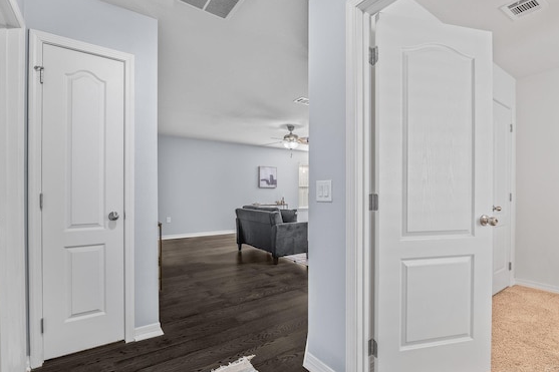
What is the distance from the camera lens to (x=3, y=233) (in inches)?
64.5

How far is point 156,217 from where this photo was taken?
7.47 ft

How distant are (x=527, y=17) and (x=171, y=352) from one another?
144 inches

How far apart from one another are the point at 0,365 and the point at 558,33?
15.5ft

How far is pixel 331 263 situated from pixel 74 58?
2173 millimetres

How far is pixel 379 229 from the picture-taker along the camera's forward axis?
5.15 ft

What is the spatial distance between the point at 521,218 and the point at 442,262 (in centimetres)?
270

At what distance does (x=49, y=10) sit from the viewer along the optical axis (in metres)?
1.87

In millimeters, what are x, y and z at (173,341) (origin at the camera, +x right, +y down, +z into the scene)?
(-803, 1175, 2147)

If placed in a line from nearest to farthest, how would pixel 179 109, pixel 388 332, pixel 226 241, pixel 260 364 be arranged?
pixel 388 332
pixel 260 364
pixel 179 109
pixel 226 241

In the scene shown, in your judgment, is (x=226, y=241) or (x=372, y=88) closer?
(x=372, y=88)

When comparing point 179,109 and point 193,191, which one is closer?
point 179,109

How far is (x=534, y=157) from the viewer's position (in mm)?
3384

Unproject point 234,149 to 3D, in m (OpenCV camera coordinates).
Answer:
(-1.28, -1.02, 8.08)

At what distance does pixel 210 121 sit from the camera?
564 centimetres

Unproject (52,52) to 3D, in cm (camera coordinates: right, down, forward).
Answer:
(-149, -87, 186)

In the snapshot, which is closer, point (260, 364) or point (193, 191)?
point (260, 364)

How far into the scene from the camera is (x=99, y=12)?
2.05 metres

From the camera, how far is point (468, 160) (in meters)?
1.69

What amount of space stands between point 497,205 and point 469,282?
199 cm

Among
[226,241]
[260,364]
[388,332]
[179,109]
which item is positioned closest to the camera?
[388,332]

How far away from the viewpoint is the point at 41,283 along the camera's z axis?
71.7 inches

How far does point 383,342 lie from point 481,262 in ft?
2.49
